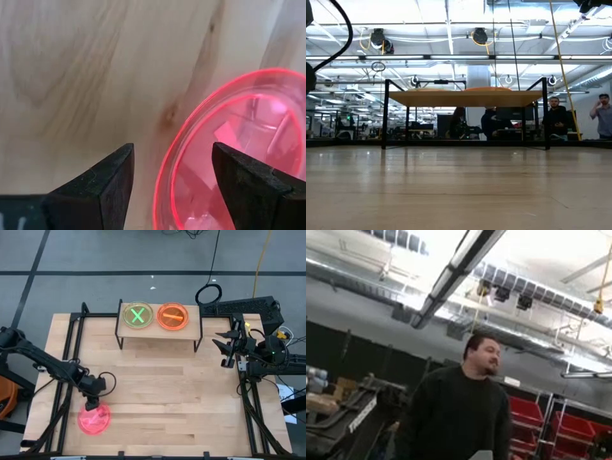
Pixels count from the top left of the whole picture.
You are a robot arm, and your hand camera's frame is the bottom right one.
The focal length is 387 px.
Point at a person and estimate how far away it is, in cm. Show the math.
Pixel: (457, 422)
Edges: (398, 427), (509, 416)
Span in pixels = √((509 - 398)² + (427 - 416)²) = 112 px
Physical span ≈ 51.9 cm
Distance from the camera = focal length × physical span / span in pixels = 387 × 51.9 / 112 = 179.3 cm
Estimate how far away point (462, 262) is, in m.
2.841
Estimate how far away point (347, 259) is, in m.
4.331
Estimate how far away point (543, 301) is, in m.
4.064
